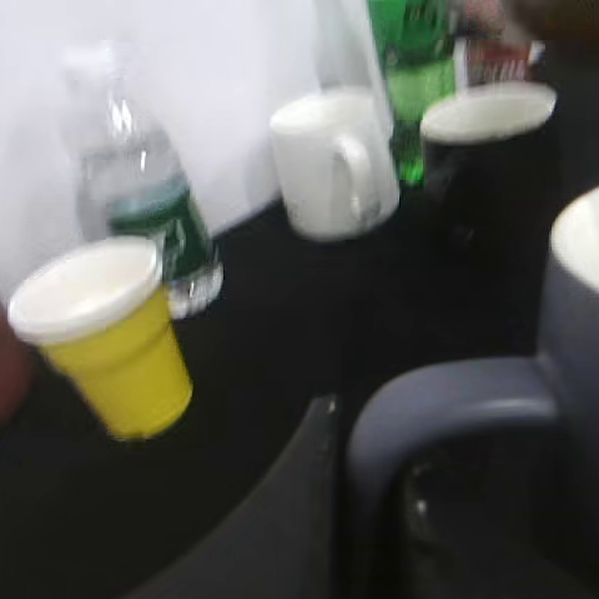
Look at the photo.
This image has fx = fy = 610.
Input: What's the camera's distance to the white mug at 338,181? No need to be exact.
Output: around 43 cm
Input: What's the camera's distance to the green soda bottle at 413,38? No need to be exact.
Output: around 45 cm
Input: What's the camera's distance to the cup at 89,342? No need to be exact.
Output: around 28 cm
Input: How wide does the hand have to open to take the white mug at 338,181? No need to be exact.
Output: around 8 cm
